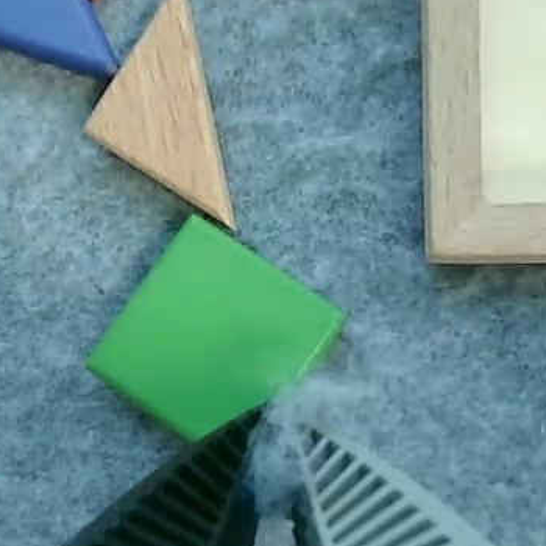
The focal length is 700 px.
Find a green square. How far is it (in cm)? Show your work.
Pixel: (214, 323)
Edge pixels: (158, 421), (271, 263)
Size in the image = √((271 − 158)² + (421 − 263)²) = 194 px
Actual size ≈ 3.5 cm
Depth = focal length × actual size / size in the image = 700 × 3.5 / 194 = 12.6 cm
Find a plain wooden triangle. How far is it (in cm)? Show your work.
Pixel: (169, 108)
Edge pixels: (85, 130), (210, 104)
Size in the image = √((210 − 85)² + (130 − 104)²) = 128 px
Actual size ≈ 2.5 cm
Depth = focal length × actual size / size in the image = 700 × 2.5 / 128 = 13.7 cm
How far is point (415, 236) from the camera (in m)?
0.138
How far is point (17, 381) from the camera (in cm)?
14.1
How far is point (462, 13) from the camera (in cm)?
13.2
